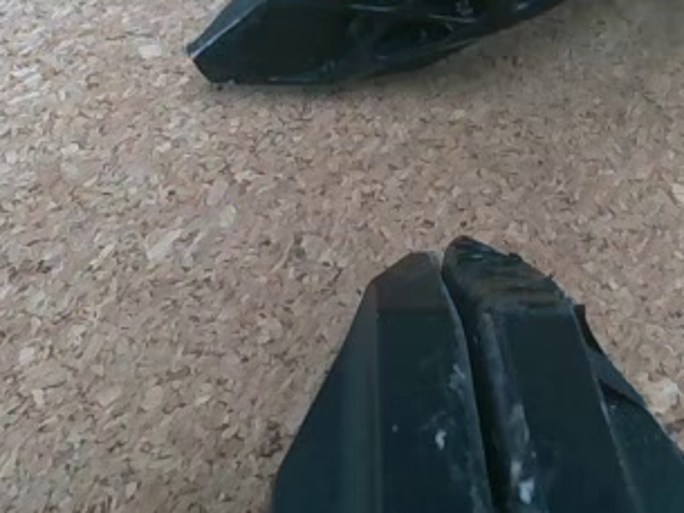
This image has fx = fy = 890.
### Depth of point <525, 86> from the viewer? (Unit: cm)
12.5 cm

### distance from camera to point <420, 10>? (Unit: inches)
4.4 in

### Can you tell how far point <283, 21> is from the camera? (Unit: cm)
11.4 cm

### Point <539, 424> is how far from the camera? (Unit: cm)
6.5 cm

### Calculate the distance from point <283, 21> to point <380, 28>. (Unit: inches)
0.5 in

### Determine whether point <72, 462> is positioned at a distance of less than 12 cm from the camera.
yes

